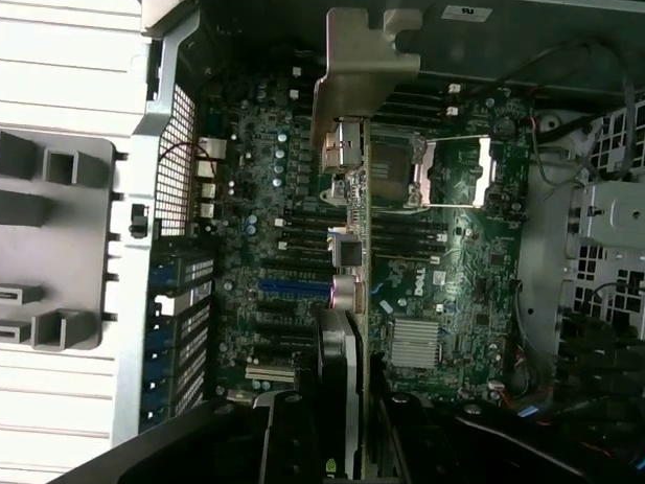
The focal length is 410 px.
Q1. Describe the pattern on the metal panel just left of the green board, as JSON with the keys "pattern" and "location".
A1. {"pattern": "grid of small holes", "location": "metal panel left of the green board"}

Q2. Based on this photo, what's the distance between the Dell-marked motherboard at [455, 305] and point [25, 51]?
A2. 48.0 cm

Q3. Straight-line distance, point [526, 70] to point [146, 169]?
A3. 31.6 cm

Q4. Tell me how far into the scene point [146, 169] sits, measured from the camera.
A4. 23.4 cm

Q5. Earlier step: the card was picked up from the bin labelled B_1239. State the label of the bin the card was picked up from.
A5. The card was picked up from the bin labelled B_1239.

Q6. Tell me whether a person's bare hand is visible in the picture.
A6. No, none is visible.

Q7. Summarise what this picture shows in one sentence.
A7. A gripper holds an expansion card with a metal bracket above the open case of a computer, with a green circuit board inside.

